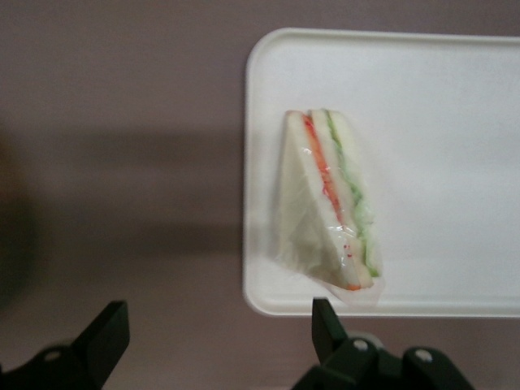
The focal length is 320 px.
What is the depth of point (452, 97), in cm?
27.0
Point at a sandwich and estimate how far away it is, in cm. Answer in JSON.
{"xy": [333, 207], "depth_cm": 22.6}
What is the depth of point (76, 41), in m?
0.252
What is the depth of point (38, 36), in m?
0.251
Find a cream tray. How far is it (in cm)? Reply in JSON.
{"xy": [439, 97], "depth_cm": 27.0}
